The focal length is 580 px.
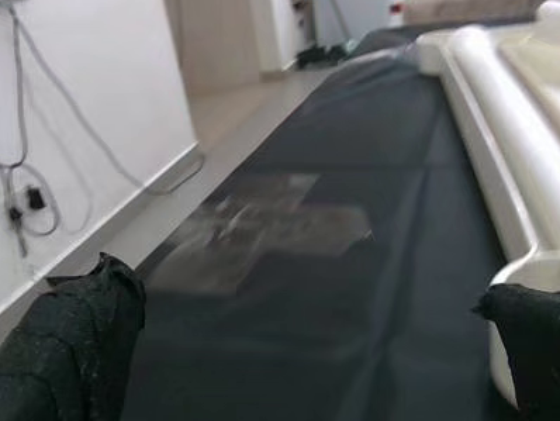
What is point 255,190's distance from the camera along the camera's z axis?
376mm

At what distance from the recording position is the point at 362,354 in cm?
21.5

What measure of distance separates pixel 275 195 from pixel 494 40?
1.016ft

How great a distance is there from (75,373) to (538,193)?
0.25 meters

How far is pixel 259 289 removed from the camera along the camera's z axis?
269 millimetres

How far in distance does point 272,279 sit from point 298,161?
154 mm

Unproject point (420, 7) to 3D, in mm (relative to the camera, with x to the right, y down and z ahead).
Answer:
(280, -404, 1139)

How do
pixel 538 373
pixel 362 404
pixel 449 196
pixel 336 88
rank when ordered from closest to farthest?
pixel 538 373 → pixel 362 404 → pixel 449 196 → pixel 336 88

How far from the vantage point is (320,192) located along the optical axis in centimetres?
35.7

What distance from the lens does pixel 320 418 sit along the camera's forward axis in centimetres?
19.0

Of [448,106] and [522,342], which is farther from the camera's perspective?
[448,106]

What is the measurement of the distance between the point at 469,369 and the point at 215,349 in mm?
98

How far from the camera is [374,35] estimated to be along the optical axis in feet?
2.68

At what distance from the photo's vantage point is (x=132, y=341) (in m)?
0.10

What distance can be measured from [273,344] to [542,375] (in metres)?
0.15

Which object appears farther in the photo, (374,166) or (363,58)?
(363,58)

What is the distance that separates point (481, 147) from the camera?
0.34 meters

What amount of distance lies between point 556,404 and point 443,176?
277 millimetres

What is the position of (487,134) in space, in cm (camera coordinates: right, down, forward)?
(12.8, -4.6, 34.9)

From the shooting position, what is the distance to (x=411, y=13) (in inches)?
45.20

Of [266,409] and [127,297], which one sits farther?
[266,409]

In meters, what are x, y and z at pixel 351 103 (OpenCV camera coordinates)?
(0.065, -0.097, 0.522)

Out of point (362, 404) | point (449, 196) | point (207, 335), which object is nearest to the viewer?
point (362, 404)
